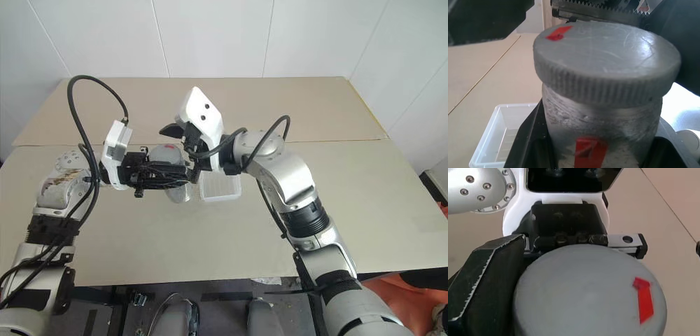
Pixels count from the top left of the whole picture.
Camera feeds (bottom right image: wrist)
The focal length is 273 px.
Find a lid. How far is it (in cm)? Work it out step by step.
Position in the image: (589, 311)
Edge pixels: (515, 293), (665, 324)
Apparent size = sqrt((665 - 515)^2 + (324 - 293)^2) = 153 px
Actual size: about 4.5 cm
Distance = focal length * actual size / apparent size = 273 * 4.5 / 153 = 8.0 cm
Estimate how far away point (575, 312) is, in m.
0.08
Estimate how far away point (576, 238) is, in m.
0.13
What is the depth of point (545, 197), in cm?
14.4
